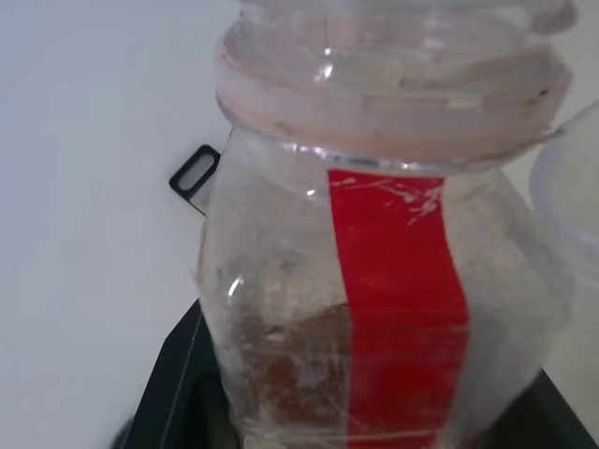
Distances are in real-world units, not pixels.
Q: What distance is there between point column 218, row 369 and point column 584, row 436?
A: 0.071 meters
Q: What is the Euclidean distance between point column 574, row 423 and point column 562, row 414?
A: 0.009 meters
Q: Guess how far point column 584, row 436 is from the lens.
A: 0.071 meters
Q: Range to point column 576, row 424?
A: 0.068 meters
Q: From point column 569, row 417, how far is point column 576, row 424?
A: 0.006 meters
